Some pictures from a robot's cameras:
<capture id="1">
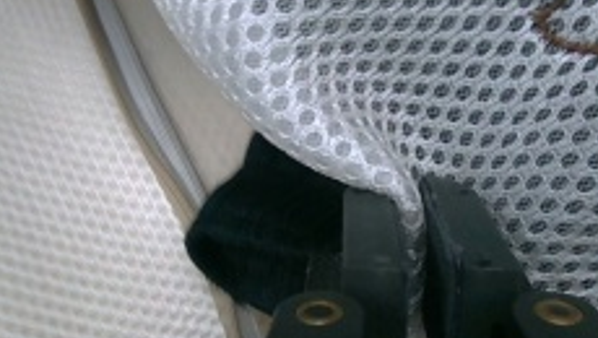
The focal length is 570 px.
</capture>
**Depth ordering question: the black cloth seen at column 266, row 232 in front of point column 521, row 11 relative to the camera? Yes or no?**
No.

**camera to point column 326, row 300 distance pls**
Point column 326, row 300 appears at a camera distance of 2.9 inches.

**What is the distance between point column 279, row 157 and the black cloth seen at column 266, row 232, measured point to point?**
Between point column 279, row 157 and the black cloth seen at column 266, row 232, the distance is 0.9 inches.

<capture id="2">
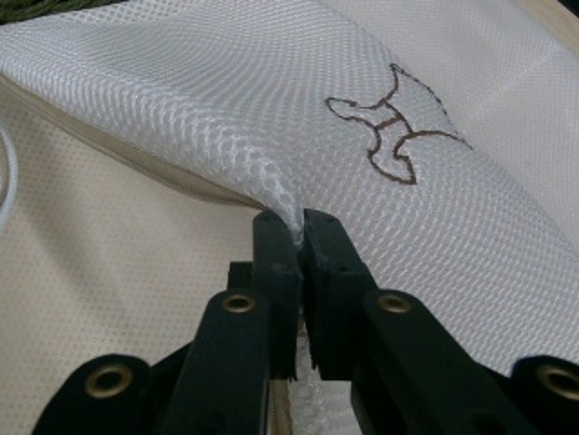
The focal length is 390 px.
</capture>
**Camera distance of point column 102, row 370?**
The range from the camera to point column 102, row 370 is 2.3 inches.

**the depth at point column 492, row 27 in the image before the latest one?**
Judging by eye, point column 492, row 27 in the image before the latest one is 4.2 inches from the camera.

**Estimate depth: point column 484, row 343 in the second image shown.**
The image puts point column 484, row 343 in the second image shown at a depth of 8.2 inches.

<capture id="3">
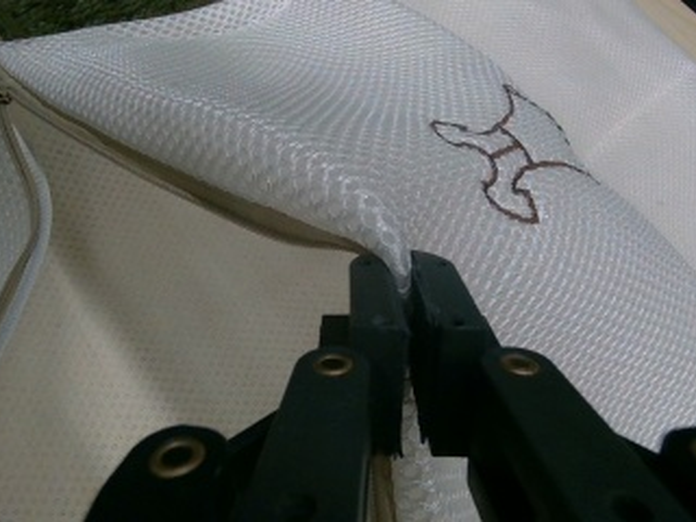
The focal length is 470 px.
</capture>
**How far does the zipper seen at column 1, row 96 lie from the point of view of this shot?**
Along the camera's viewing axis, the zipper seen at column 1, row 96 is 7.3 inches out.

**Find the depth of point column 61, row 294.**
The image puts point column 61, row 294 at a depth of 7.9 inches.

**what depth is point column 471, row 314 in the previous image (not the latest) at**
The camera is separated from point column 471, row 314 in the previous image (not the latest) by 8.3 inches.

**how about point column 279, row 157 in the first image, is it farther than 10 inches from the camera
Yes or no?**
No.

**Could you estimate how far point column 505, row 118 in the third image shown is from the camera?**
The camera depth at point column 505, row 118 in the third image shown is 9.6 inches.

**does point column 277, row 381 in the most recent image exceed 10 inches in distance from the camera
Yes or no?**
No.

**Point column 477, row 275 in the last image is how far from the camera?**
Point column 477, row 275 in the last image sits 7.6 inches from the camera.

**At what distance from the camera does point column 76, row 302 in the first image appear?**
The distance between the lens and point column 76, row 302 in the first image is 6.4 inches.

